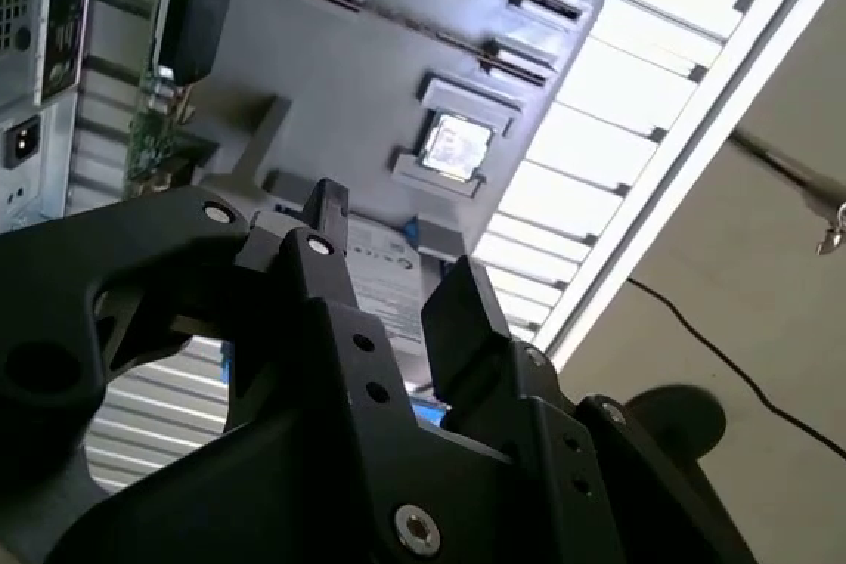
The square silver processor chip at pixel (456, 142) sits 341 millimeters from the camera.
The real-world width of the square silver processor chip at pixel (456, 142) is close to 35 millimeters.
